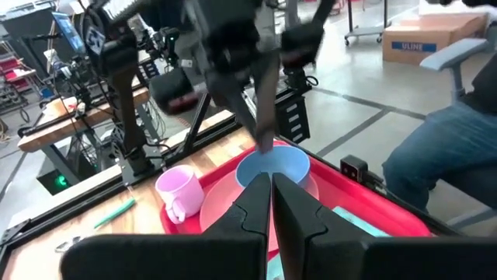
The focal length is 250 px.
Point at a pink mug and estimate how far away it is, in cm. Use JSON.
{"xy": [180, 190], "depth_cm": 51.1}
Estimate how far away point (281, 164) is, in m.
0.555
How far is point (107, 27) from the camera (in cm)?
41.1
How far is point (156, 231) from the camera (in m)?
0.557
